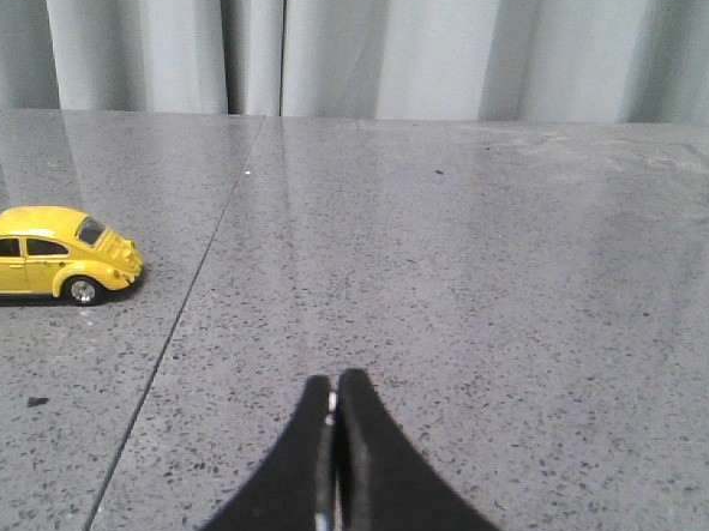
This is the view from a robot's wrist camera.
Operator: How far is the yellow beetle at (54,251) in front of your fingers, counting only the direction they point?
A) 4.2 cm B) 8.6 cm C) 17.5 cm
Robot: C) 17.5 cm
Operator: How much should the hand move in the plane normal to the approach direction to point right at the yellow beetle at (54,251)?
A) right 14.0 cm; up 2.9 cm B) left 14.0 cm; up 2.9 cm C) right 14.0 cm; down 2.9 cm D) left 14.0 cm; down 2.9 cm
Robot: D) left 14.0 cm; down 2.9 cm
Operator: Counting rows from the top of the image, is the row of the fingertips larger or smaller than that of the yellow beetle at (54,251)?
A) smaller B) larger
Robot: B) larger
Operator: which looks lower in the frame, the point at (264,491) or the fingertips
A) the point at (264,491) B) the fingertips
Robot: A) the point at (264,491)
